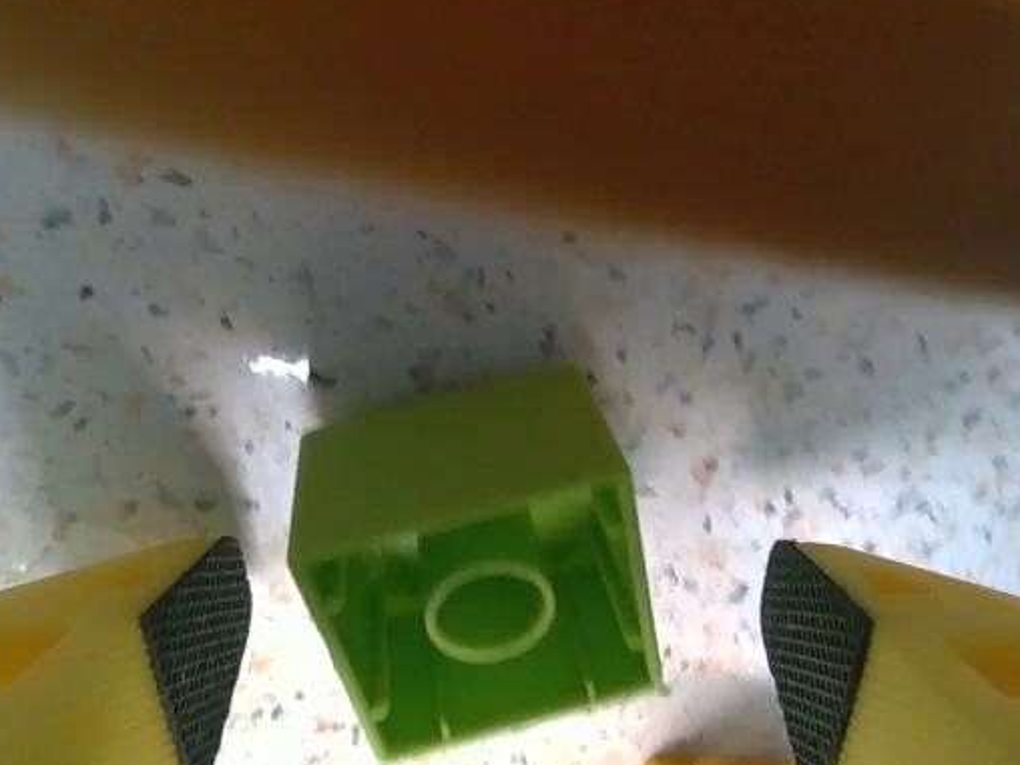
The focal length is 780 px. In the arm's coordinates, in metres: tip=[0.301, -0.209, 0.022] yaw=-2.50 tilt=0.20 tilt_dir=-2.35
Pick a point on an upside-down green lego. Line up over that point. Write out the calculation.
Upside-down green lego: at (474, 557)
Going straight down, the gripper lands at: (504, 581)
Gap right in the picture ≈ -0.005 m
Gap up in the picture ≈ 0.015 m
Picture right, in the arm's axes = (cos(yaw), sin(yaw)) = (cos(-2.50), sin(-2.50)) = (-0.801, -0.598)
Picture up, in the arm's axes = (-sin(yaw), cos(yaw)) = (0.598, -0.801)
Move = gap right × picture right + gap up × picture up = -0.005 × (-0.801, -0.598) + 0.015 × (0.598, -0.801) = (0.013, -0.009) m
Goal = tip + move = (0.301, -0.209) + (0.013, -0.009) = (0.314, -0.218) m
Distance to move = √(0.013² + (-0.009)²) = 0.016 m
Already lined up (within 0.02 m)? 0.016 < 0.02, so yes
